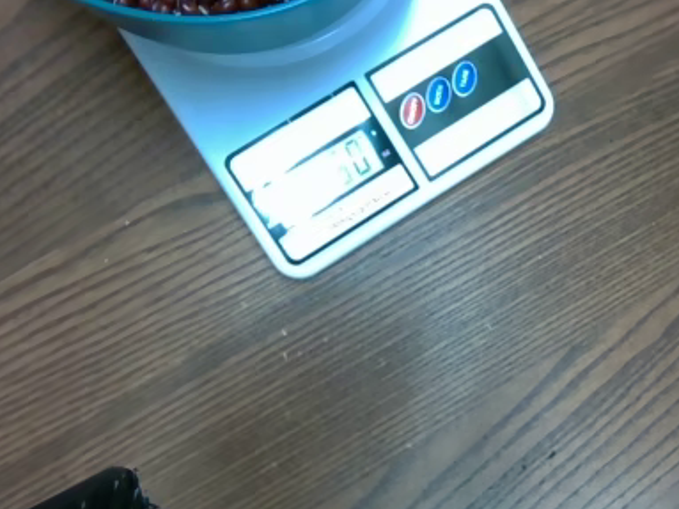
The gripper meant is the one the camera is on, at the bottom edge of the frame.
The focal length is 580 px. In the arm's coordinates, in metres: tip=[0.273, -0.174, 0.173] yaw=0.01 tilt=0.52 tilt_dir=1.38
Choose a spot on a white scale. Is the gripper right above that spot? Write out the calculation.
White scale: pixel (341, 123)
Spot straight below the gripper: (381, 388)
Offset right in the picture ≈ -0.021 m
Offset up in the picture ≈ 0.120 m
Picture right, in the arm's axes = (cos(yaw), sin(yaw)) = (cos(0.01), sin(0.01)) = (1.000, 0.010)
Picture up, in the arm's axes = (-sin(yaw), cos(yaw)) = (-0.010, 1.000)
Move = offset right · picture right + offset up · picture up = -0.021 · (1.000, 0.010) + 0.120 · (-0.010, 1.000) = (-0.022, 0.120) m
Target = tip + move = (0.273, -0.174) + (-0.022, 0.120) = (0.251, -0.054) m
Length of the move = √((-0.022)² + 0.120²) = 0.122 m
Lined up (within 0.02 m)? 0.122 ≥ 0.02, so no
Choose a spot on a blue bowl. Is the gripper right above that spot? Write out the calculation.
Blue bowl: pixel (257, 31)
Spot straight below the gripper: (381, 388)
Offset right in the picture ≈ -0.048 m
Offset up in the picture ≈ 0.131 m
Picture right, in the arm's axes = (cos(yaw), sin(yaw)) = (cos(0.01), sin(0.01)) = (1.000, 0.010)
Picture up, in the arm's axes = (-sin(yaw), cos(yaw)) = (-0.010, 1.000)
Move = offset right · picture right + offset up · picture up = -0.048 · (1.000, 0.010) + 0.131 · (-0.010, 1.000) = (-0.049, 0.131) m
Target = tip + move = (0.273, -0.174) + (-0.049, 0.131) = (0.224, -0.043) m
Length of the move = √((-0.049)² + 0.131²) = 0.140 m
Lined up (within 0.02 m)? 0.140 ≥ 0.02, so no
